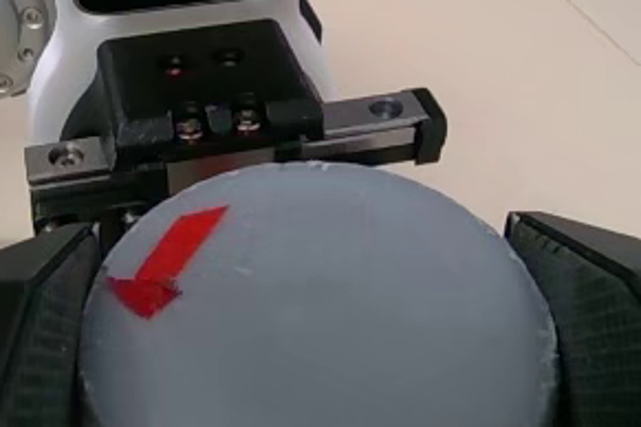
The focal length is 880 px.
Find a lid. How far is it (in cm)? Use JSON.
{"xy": [311, 337], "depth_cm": 8.5}
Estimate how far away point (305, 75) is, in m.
0.15
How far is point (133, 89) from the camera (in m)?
0.15
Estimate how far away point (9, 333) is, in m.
0.08
